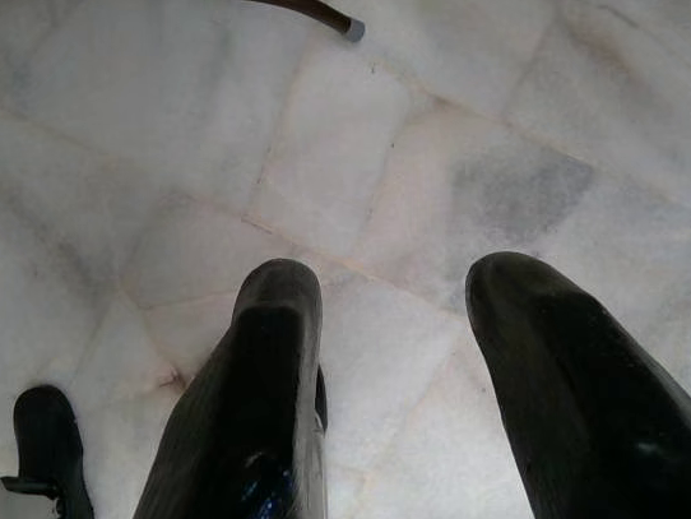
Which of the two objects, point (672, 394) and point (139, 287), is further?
point (139, 287)

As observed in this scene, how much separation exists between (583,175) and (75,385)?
0.691 m

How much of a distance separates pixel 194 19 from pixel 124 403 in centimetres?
49.9

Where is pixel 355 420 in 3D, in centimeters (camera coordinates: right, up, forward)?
(1.1, -19.6, 63.4)

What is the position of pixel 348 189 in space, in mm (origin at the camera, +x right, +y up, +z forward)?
(3, 89, 653)

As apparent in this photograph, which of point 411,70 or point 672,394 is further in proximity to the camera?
point 411,70

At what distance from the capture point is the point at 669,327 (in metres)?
0.664

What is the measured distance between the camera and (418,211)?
0.655 metres

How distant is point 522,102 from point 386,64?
0.598 feet

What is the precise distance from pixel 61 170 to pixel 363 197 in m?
0.388

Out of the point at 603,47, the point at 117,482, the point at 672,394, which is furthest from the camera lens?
the point at 603,47

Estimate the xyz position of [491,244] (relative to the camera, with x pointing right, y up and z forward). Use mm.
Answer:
(183, 19, 656)

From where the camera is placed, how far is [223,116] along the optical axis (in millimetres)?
653

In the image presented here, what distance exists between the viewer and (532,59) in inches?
26.76

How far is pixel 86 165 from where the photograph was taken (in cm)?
64.2

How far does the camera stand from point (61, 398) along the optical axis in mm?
618

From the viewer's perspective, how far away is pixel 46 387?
0.619 meters

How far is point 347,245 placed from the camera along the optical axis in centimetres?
64.8

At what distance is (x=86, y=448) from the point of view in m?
0.620

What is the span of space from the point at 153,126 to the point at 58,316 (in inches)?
10.54

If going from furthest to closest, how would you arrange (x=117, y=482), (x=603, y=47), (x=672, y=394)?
(x=603, y=47) → (x=117, y=482) → (x=672, y=394)

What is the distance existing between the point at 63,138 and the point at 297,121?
30.4 cm
